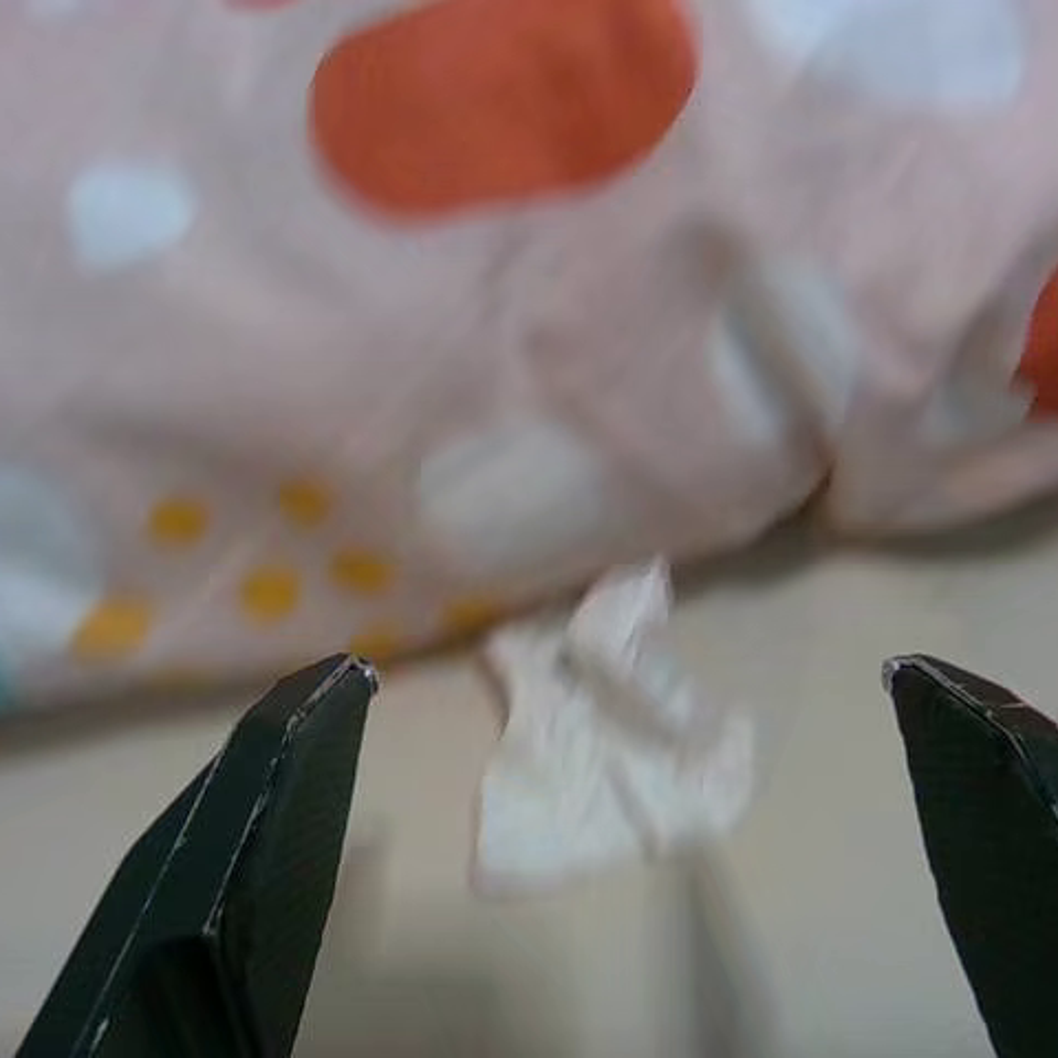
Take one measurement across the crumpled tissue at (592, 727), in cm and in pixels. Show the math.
True size ≈ 6.0 cm
Edge pixels: (561, 620), (631, 859)
Apparent size = sqrt((631 - 561)^2 + (859 - 620)^2) = 249 px
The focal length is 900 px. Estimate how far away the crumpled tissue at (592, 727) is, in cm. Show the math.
Depth = focal length * true size / apparent size = 900 * 6.0 / 249 = 21.7 cm
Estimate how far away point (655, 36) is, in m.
0.18
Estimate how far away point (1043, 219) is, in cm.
18.8
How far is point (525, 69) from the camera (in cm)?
18.2
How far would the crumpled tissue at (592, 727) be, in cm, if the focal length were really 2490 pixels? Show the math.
Depth = focal length * true size / apparent size = 2490 * 6.0 / 249 = 60.0 cm
